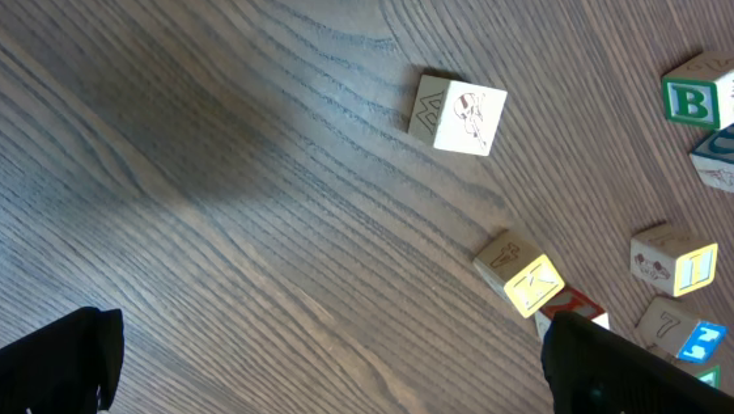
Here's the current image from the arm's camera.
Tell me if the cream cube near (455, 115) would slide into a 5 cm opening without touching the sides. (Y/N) Y
